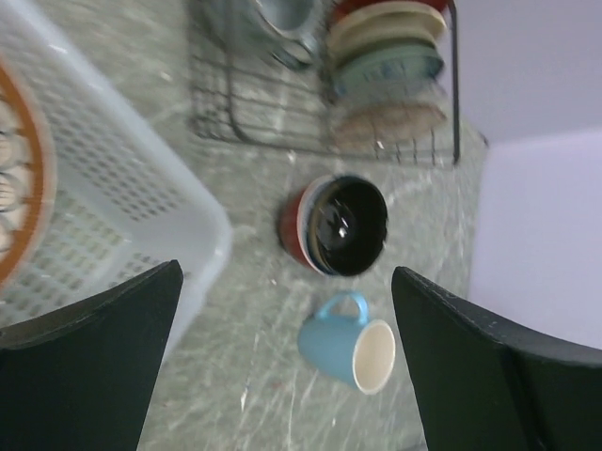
the plate at pixel <388, 21> distance from the light blue mug at pixel <350, 348>:
0.37 m
depth at the light blue mug at pixel <350, 348>:
0.41 m
camera-to-plate at pixel <388, 21> distance:
0.42 m
width of the light blue mug at pixel <350, 348> in scene:
0.12 m
